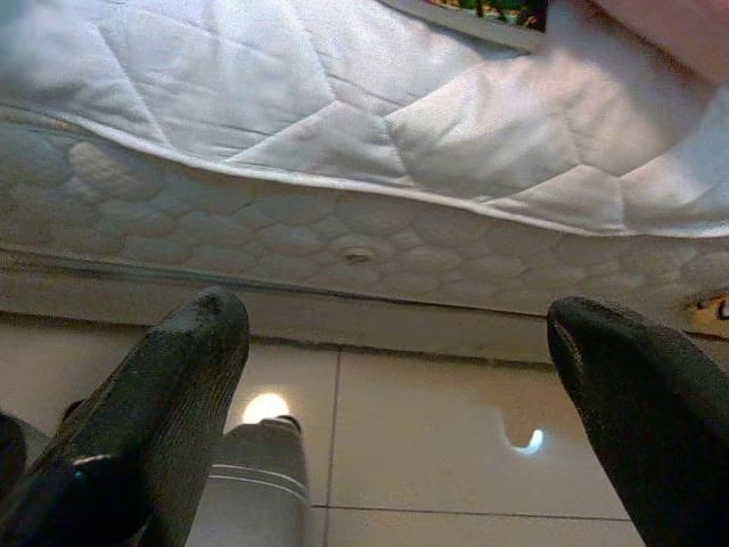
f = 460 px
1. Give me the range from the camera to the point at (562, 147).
Roughly 329 millimeters.
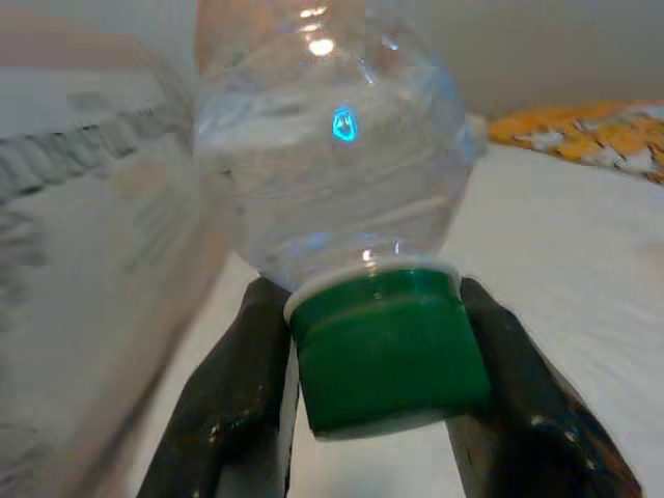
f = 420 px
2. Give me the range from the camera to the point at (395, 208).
Roughly 85 millimeters.
